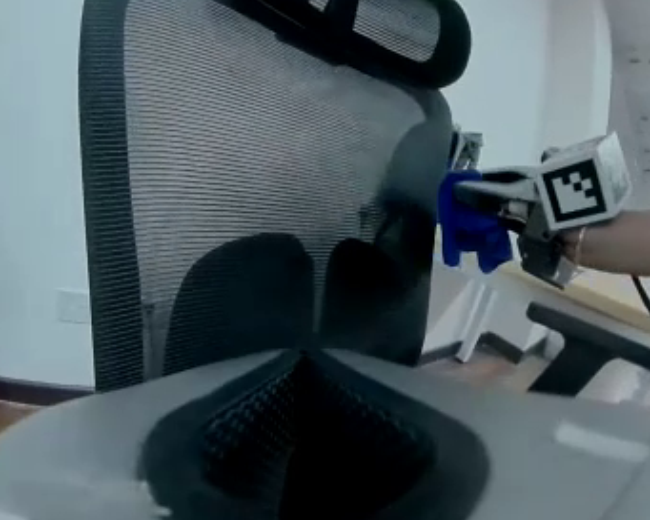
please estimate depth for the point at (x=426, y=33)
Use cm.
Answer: 29.0 cm or so.
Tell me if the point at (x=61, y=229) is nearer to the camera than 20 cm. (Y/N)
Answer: N.
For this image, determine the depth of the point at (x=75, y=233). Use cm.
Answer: It's about 49.2 cm away.
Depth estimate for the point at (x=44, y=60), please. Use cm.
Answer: Somewhere near 32.3 cm.
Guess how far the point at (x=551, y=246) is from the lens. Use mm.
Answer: It's about 289 mm away.
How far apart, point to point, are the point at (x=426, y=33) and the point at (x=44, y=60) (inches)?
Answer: Around 27.9 in.
